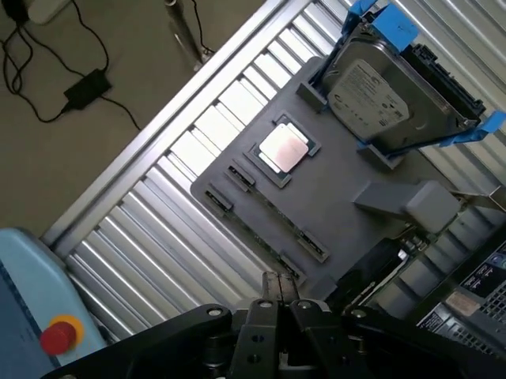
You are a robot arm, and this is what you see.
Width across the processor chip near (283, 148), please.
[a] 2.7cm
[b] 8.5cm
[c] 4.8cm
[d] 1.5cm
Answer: [c] 4.8cm
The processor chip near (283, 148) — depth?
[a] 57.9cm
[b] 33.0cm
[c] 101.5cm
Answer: [b] 33.0cm
